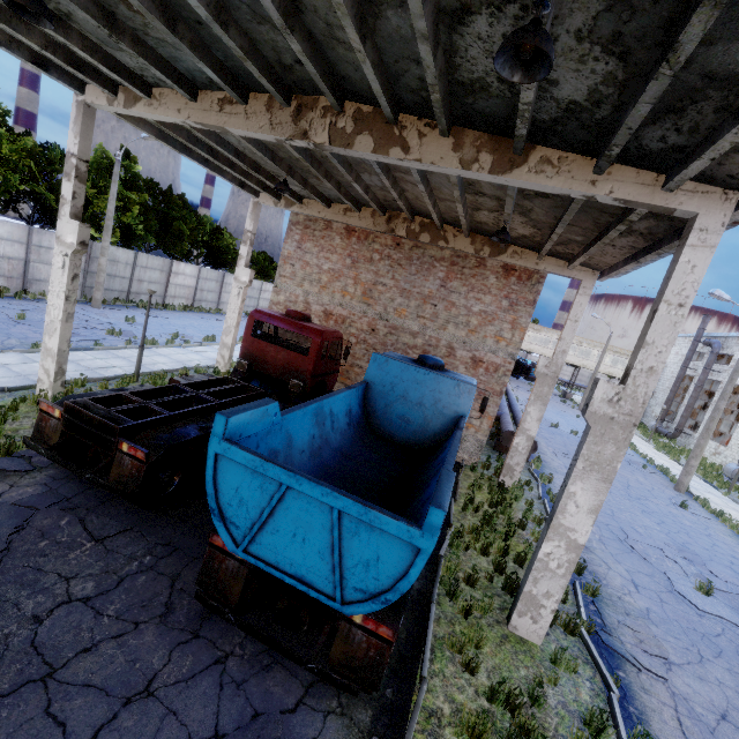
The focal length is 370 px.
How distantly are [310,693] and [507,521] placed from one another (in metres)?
7.61

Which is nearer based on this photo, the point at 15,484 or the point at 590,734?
the point at 590,734

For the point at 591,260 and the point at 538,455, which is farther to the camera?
the point at 538,455

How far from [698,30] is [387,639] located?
21.8 ft

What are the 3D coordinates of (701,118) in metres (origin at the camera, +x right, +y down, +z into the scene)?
(3.86, -2.92, 4.30)

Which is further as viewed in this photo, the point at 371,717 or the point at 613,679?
the point at 613,679

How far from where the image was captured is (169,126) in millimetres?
9773

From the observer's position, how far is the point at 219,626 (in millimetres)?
5332

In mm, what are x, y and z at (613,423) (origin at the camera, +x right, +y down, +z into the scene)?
(3973, 874, 6012)

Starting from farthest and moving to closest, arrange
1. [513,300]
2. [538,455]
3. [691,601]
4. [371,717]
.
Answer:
1. [538,455]
2. [513,300]
3. [691,601]
4. [371,717]

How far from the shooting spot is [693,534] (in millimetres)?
14219

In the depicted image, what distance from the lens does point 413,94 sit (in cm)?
600

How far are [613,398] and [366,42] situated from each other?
20.8 feet

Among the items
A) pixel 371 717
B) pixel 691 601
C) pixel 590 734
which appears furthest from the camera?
pixel 691 601

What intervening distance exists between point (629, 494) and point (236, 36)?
20677 mm

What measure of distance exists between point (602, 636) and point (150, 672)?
790 cm

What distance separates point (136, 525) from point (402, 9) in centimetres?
877

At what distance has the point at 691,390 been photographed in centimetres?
3725

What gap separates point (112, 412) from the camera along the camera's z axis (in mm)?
7023

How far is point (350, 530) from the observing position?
4.03 meters

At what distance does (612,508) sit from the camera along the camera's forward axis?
47.2 ft

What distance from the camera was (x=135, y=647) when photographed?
4.75 meters

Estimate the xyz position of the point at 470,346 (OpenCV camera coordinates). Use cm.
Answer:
(385, -86, 1407)
